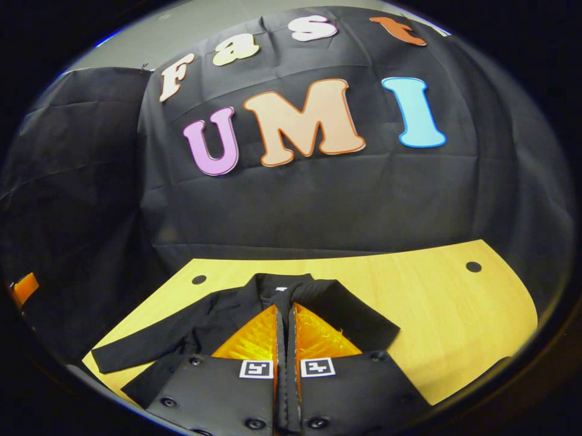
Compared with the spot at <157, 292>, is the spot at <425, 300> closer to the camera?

yep

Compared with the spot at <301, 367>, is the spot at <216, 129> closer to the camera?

nope

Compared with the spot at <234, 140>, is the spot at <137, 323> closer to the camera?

yep

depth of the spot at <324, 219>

71.8 centimeters

